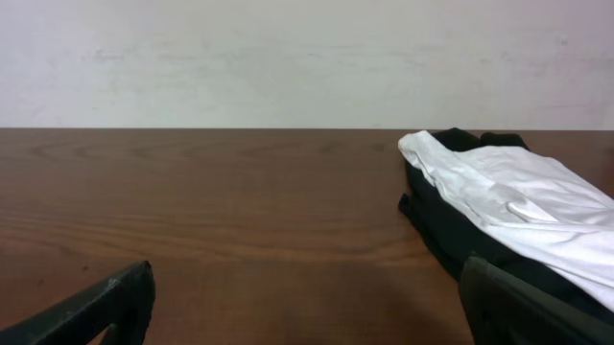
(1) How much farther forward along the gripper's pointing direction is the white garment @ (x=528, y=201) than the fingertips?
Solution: Something like 227 mm.
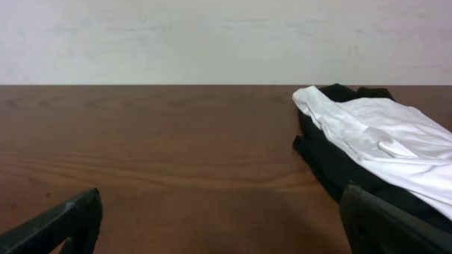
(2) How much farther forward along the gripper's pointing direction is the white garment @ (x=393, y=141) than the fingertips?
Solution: Something like 226 mm.
